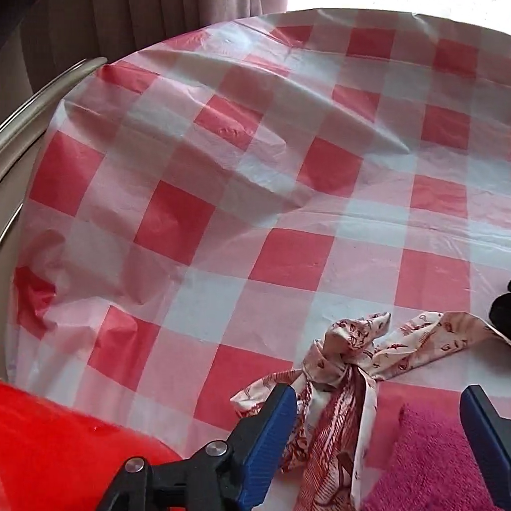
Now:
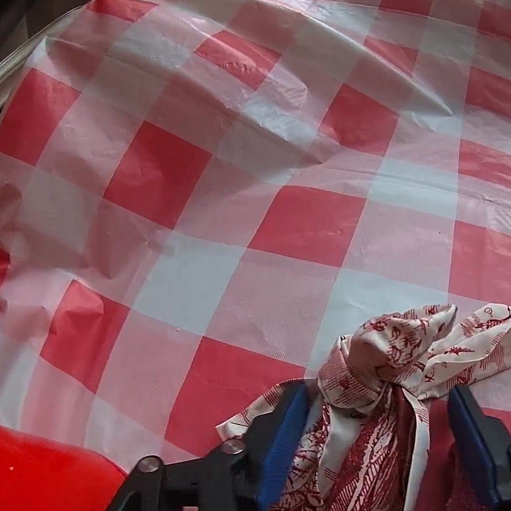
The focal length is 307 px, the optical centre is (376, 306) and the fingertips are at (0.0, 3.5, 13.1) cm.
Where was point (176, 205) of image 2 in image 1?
[190, 247]
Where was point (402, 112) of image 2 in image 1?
[365, 156]
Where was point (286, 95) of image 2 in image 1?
[269, 152]
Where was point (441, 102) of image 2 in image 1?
[399, 142]
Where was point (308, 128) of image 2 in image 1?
[289, 179]
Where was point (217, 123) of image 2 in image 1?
[217, 181]
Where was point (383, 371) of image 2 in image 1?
[345, 356]
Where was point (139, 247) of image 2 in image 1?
[163, 279]
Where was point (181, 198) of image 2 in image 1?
[194, 241]
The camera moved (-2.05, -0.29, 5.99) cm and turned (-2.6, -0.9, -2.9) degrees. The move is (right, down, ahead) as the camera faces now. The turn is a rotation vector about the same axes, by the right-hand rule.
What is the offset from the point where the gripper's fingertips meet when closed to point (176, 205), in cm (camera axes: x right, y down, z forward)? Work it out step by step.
Match in image 1: (190, 247)
Lens distortion: too large to triangulate
Estimated depth ~ 15.5 cm
Right of the camera ~ -12.6 cm
Down from the camera ~ -6.4 cm
From the fingertips = (right, down, depth) - fingertips = (-12.6, -6.4, 15.5) - (0.0, 3.5, 13.1) = (-12.6, -9.9, 2.4) cm
If I closed now, would that point be between the fingertips? no
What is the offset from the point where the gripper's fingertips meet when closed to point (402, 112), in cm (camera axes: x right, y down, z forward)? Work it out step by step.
Match in image 1: (365, 156)
Lens distortion: too large to triangulate
Estimated depth ~ 22.4 cm
Right of the camera ~ 2.2 cm
Down from the camera ~ -16.6 cm
From the fingertips = (right, down, depth) - fingertips = (2.2, -16.6, 22.4) - (0.0, 3.5, 13.1) = (2.2, -20.1, 9.3) cm
If I closed now, would that point be between the fingertips? no
